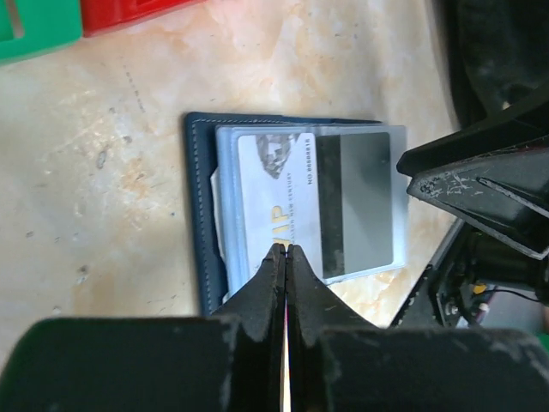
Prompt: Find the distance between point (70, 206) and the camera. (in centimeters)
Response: 13.4 cm

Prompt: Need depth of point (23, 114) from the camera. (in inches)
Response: 4.8 in

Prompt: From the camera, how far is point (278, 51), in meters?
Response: 0.198 m

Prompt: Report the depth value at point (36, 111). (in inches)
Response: 4.9 in

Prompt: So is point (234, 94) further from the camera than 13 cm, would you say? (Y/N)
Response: Y

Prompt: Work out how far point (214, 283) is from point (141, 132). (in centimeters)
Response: 7.3 cm

